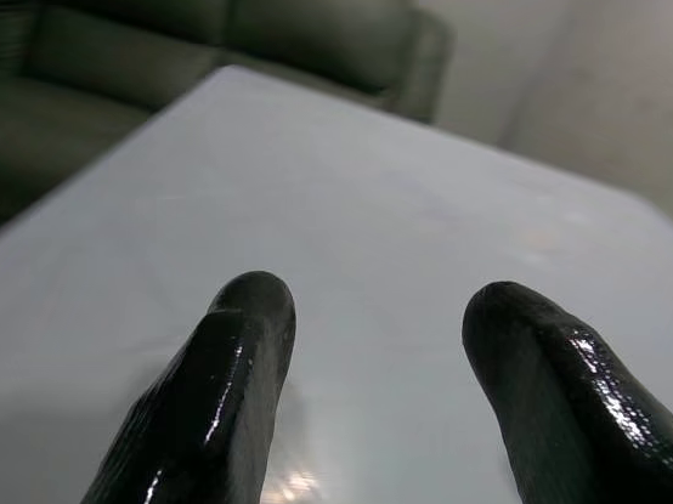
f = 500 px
distance camera to pixel (355, 123): 77.1 centimetres
pixel (10, 236) camera distance: 25.5 centimetres
farther from viewpoint pixel (47, 259) vs pixel (310, 487): pixel (47, 259)
measured distance pixel (355, 123) to pixel (52, 282): 60.0 centimetres
